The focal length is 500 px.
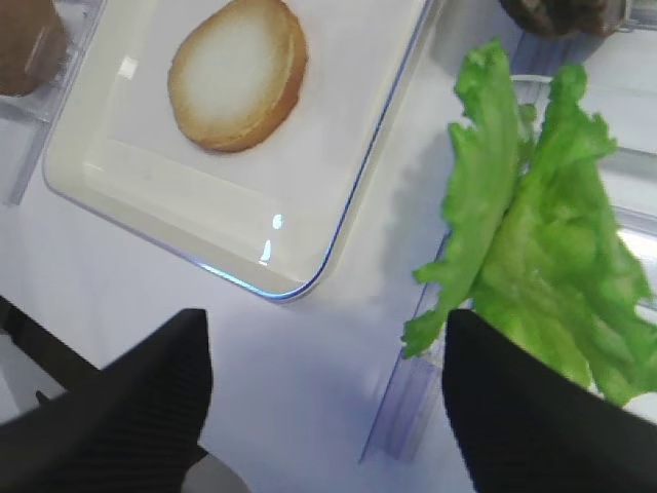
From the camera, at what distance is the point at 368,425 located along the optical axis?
241 mm

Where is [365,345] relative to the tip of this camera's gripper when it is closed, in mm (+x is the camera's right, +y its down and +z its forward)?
(18, 32, 127)

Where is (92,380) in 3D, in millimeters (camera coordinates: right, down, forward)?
(-40, 25, 85)

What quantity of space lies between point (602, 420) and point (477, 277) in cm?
13.3

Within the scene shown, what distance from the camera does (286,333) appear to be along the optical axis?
0.272m

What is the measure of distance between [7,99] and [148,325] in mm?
278

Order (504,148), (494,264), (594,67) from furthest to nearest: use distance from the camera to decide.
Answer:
(594,67), (494,264), (504,148)

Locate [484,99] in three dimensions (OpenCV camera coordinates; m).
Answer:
(0.040, -0.034, 0.131)

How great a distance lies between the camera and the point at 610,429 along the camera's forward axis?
0.224 feet

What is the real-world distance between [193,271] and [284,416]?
0.106m

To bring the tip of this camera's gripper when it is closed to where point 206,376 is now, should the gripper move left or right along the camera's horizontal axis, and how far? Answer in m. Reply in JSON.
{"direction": "left", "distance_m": 0.029}

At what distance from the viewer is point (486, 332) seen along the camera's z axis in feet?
0.340

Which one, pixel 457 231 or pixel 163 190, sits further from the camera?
pixel 163 190

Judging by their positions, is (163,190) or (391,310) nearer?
(391,310)

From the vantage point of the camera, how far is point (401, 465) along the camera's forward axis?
23.0 centimetres

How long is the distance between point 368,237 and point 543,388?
0.596ft

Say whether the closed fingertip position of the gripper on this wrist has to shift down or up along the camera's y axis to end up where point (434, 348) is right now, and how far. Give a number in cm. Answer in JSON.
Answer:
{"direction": "down", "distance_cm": 2.9}

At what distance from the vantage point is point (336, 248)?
0.259 meters

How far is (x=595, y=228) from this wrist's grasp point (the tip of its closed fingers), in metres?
0.071

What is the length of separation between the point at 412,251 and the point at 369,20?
13.6 cm

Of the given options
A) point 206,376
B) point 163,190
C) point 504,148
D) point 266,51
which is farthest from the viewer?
point 163,190

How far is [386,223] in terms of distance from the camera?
258 mm

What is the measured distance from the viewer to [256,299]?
0.936ft

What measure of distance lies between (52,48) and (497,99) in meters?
0.393

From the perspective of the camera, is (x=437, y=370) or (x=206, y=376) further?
(x=437, y=370)

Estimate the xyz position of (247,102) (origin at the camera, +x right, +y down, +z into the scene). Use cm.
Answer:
(-4.9, -7.5, 29.3)

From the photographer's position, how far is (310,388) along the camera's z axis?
0.259 m
